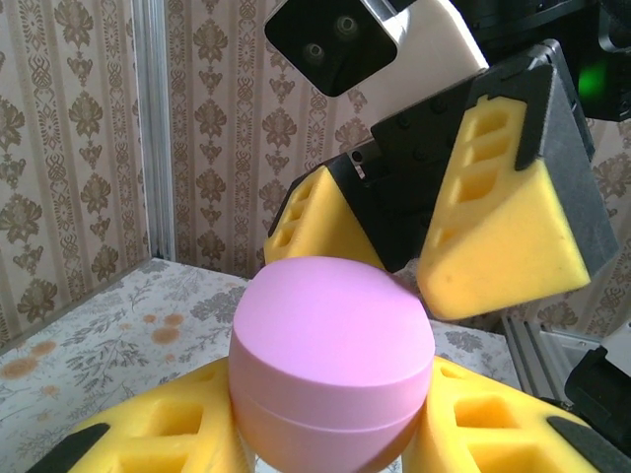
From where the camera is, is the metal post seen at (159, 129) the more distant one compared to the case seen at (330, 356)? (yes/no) yes
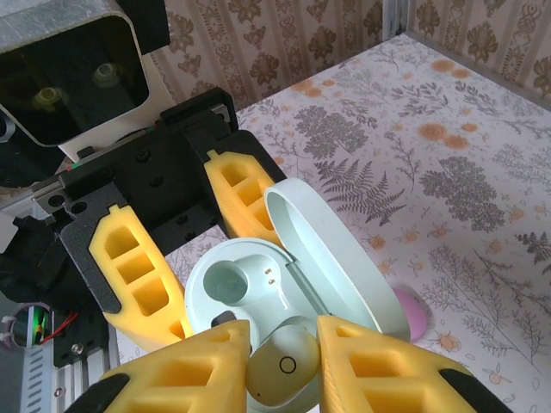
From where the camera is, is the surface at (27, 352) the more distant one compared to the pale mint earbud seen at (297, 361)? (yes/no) yes
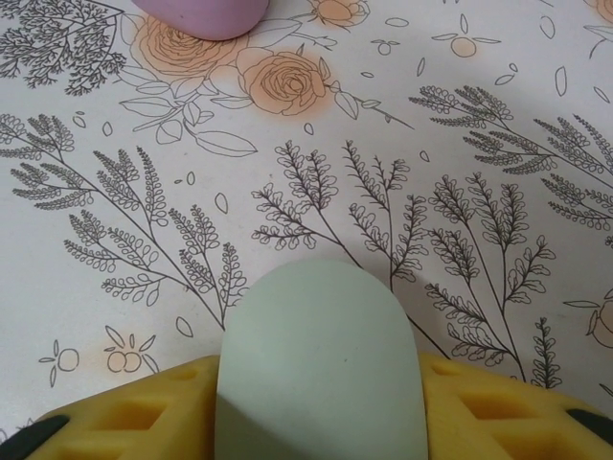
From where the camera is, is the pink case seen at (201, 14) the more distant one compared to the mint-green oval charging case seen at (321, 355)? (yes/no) yes
